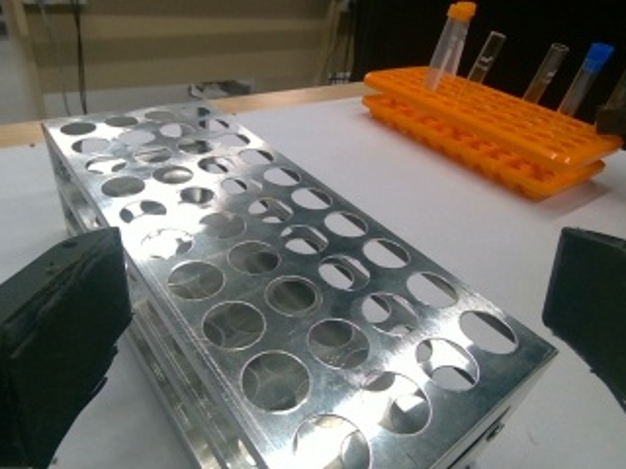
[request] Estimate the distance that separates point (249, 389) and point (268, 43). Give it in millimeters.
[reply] ~1775mm
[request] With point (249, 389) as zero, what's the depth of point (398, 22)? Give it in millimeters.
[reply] ~1299mm
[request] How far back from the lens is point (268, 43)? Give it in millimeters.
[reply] ~1684mm
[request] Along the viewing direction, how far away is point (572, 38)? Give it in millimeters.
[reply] ~1042mm
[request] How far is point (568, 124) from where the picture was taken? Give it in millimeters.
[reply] ~433mm
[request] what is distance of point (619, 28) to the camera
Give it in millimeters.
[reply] ~960mm
